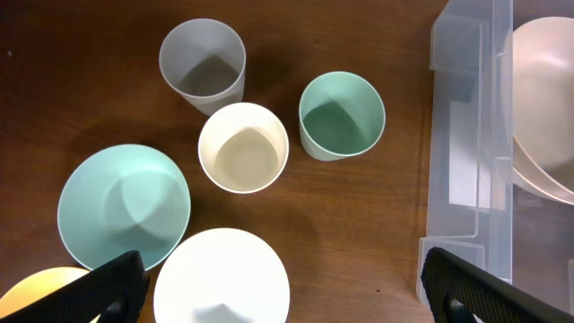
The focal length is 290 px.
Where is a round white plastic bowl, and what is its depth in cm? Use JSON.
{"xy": [221, 280], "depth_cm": 29.7}
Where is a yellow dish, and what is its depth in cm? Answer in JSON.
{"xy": [32, 287], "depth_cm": 26.8}
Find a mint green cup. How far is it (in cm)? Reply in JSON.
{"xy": [342, 114], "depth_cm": 32.6}
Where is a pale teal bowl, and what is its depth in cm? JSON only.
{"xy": [125, 205], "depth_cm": 31.0}
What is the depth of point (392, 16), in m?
0.374
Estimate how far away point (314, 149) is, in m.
0.275
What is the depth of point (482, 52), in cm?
24.0
